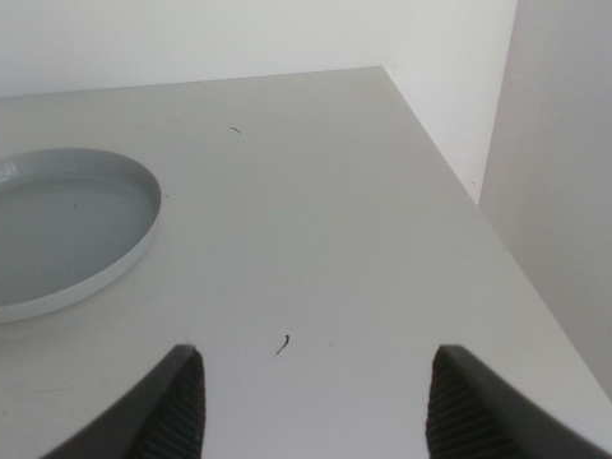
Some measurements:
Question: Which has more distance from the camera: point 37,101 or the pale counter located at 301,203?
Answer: point 37,101

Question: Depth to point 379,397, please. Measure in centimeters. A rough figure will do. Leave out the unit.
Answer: 30

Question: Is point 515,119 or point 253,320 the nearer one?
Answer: point 253,320

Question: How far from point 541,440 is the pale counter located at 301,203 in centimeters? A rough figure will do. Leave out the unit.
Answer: 36

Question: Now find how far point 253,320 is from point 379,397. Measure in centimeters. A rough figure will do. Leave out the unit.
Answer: 9

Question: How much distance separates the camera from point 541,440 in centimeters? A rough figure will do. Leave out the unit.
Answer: 8

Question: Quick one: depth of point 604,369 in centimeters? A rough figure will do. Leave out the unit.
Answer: 56

